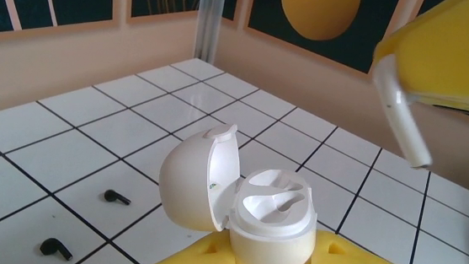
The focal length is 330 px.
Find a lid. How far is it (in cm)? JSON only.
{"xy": [199, 172], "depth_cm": 8.5}
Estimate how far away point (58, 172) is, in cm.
42.0
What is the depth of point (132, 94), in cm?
61.9
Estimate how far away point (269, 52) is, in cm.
80.3
